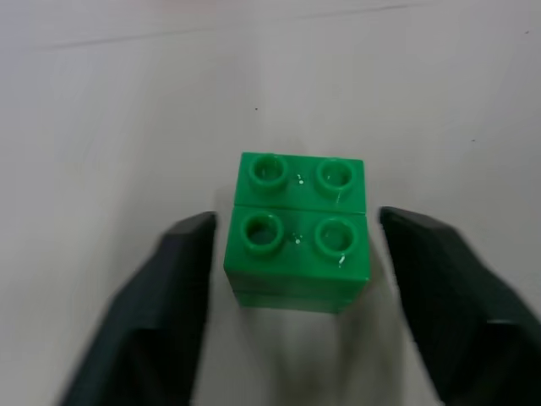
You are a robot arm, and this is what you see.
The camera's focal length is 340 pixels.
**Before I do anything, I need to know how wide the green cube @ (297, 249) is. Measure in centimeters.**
3.4 centimeters.

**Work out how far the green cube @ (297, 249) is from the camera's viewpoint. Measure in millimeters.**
81 millimeters.

